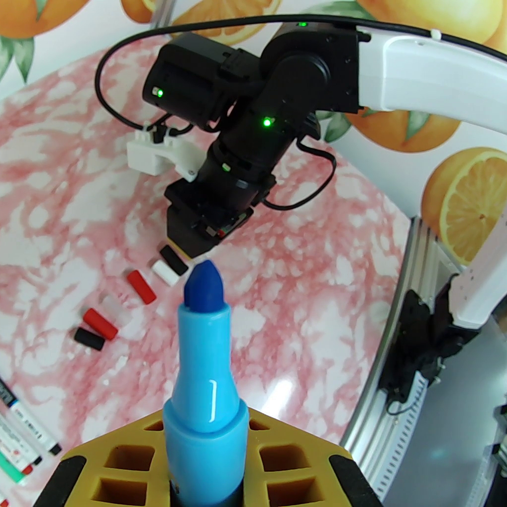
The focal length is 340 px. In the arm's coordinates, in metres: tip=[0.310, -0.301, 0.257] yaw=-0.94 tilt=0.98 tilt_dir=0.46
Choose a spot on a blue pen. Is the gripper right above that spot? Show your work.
Blue pen: at (204, 366)
Going straight down, the gripper lands at: (125, 413)
Error right in the image ≈ -0.010 m, ignoring height (the point only appears right of the landing spot because of the viewpoint)
Error up in the image ≈ 0.005 m
Image right, in the arm's axes = (cos(yaw), sin(yaw)) = (cos(-0.94), sin(-0.94)) = (0.590, -0.808)
Image up, in the arm's axes = (-sin(yaw), cos(yaw)) = (0.808, 0.590)
Move = error right · image right + error up · image up = -0.010 · (0.590, -0.808) + 0.005 · (0.808, 0.590) = (-0.002, 0.011) m
New position = tip + move = (0.310, -0.301) + (-0.002, 0.011) = (0.308, -0.290) m
Length of the move = √((-0.002)² + 0.011²) = 0.011 m
Lined up (within 0.02 m)? 0.011 < 0.02, so yes
